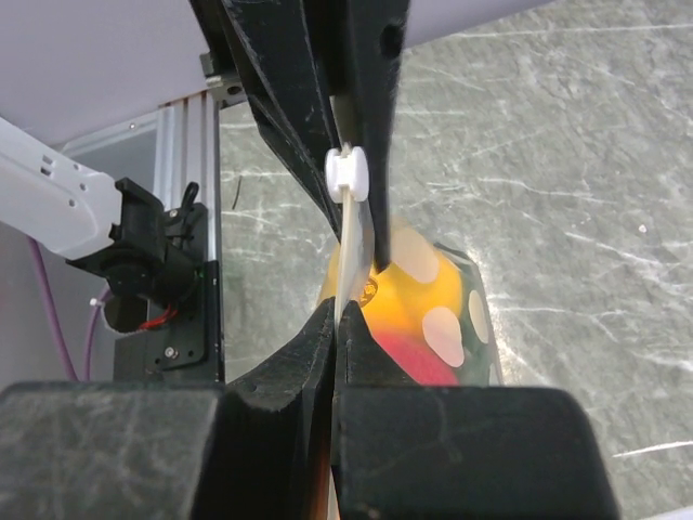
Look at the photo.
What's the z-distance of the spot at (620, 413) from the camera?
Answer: 34.1 cm
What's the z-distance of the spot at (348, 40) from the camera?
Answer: 11.9 cm
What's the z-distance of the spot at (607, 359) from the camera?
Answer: 35.9 cm
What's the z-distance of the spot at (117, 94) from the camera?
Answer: 60.0 cm
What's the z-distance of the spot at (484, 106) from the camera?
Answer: 49.4 cm
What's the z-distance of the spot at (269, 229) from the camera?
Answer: 49.9 cm
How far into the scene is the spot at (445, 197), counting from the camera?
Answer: 45.8 cm
